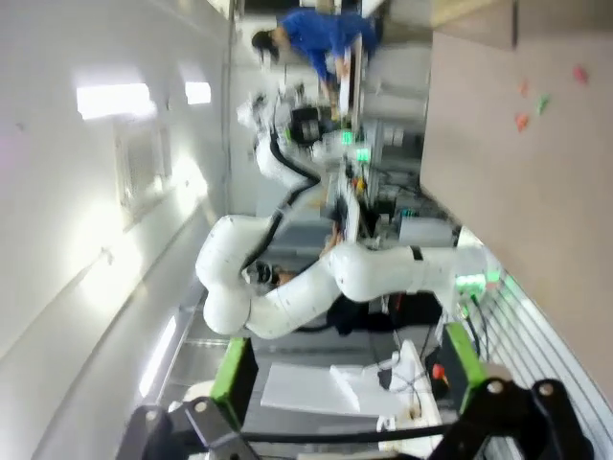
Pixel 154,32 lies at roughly 102 inches from the camera.
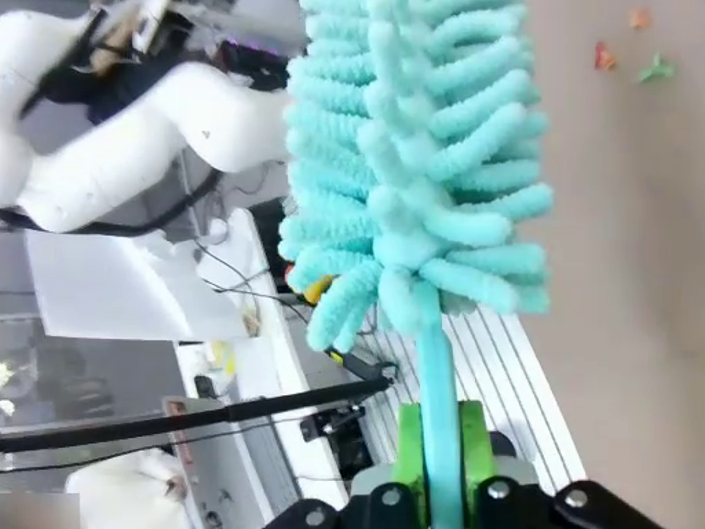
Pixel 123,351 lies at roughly 111 inches from the camera.
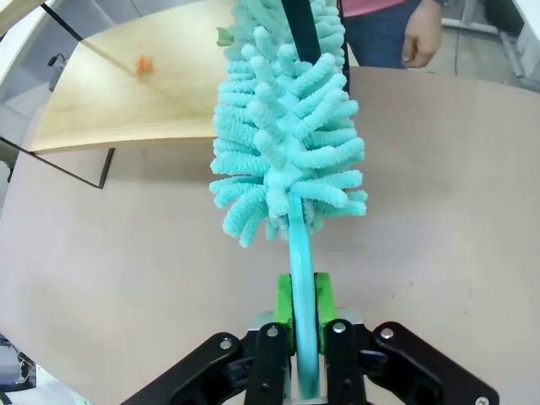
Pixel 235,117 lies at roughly 6 inches from the camera.
